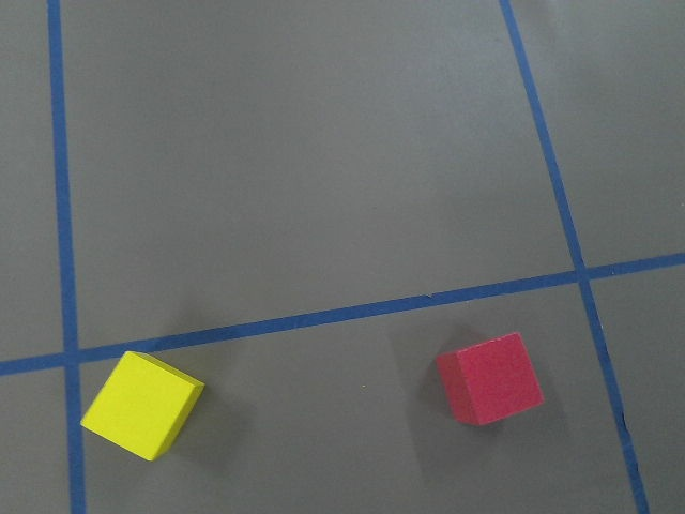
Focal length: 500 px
- Find the distance between the surface at x=398, y=238 and the camera. (in centimetres) Round it.
- ~41 cm
- Depth estimate for the surface at x=379, y=190, please. (in centimetres) Round it.
- ~42 cm
- How much distance separates the camera from the surface at x=40, y=230? (in centimetres) Round it.
- ~38 cm
- Give an estimate of the distance between the surface at x=90, y=384 and the surface at x=398, y=238. (in centimetres) Round it.
- ~26 cm
- Distance of the surface at x=515, y=295 from the lens? (in centimetres) Round it.
- ~41 cm
- Which of the two, the surface at x=323, y=379 or the surface at x=581, y=74, is further from the camera?
- The surface at x=581, y=74
- What depth does the camera see the surface at x=90, y=384 at? (in centimetres) Round it.
- ~36 cm
